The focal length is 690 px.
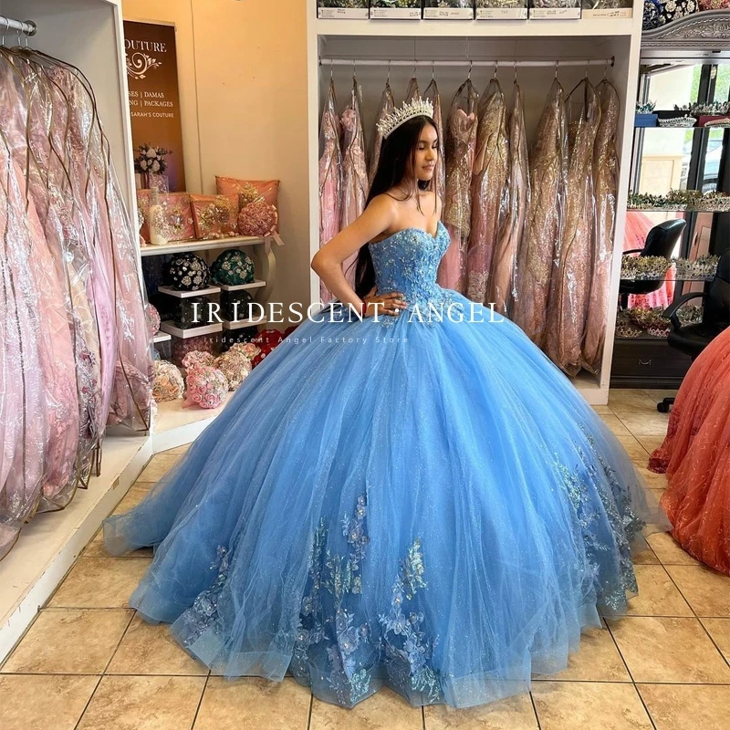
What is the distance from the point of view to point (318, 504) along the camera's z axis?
5.63ft

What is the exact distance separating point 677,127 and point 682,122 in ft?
0.11

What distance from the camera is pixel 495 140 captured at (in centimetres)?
334

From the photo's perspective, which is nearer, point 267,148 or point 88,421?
point 88,421

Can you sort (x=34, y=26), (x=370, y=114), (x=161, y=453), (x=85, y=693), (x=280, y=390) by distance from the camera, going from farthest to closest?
(x=370, y=114) → (x=161, y=453) → (x=34, y=26) → (x=280, y=390) → (x=85, y=693)

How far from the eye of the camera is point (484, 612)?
1632 millimetres

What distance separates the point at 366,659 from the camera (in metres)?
1.67

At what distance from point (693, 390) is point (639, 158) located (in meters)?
1.68

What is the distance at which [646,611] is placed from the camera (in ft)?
6.64

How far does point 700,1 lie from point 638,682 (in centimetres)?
328

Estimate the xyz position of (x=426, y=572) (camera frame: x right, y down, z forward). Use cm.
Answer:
(15, 50, 165)

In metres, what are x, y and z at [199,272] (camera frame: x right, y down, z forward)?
(-0.86, -0.48, 3.55)

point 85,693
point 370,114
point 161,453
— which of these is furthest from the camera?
point 370,114

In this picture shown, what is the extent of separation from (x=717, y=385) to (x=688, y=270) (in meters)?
1.65

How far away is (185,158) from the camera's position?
3959 millimetres

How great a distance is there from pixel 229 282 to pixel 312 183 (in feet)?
2.50

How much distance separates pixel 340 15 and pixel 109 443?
2.15m

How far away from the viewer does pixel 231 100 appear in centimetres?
387

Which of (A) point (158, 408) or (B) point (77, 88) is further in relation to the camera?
(A) point (158, 408)

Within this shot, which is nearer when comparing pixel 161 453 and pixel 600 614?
pixel 600 614

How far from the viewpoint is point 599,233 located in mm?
3426

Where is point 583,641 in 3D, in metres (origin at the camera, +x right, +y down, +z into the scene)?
(0.60, 0.76, 1.89)

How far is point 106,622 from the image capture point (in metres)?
1.96
